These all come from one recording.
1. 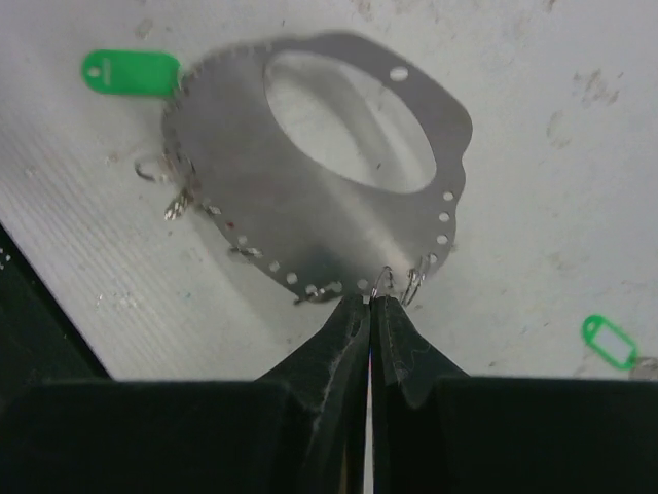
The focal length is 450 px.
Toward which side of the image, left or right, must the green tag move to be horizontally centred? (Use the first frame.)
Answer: right
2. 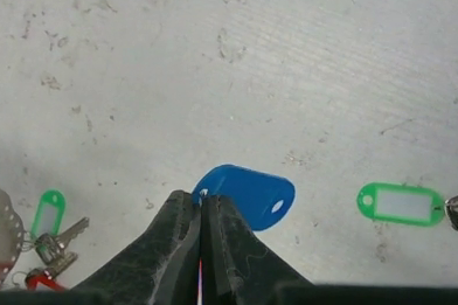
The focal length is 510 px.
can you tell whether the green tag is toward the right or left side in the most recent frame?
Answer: right
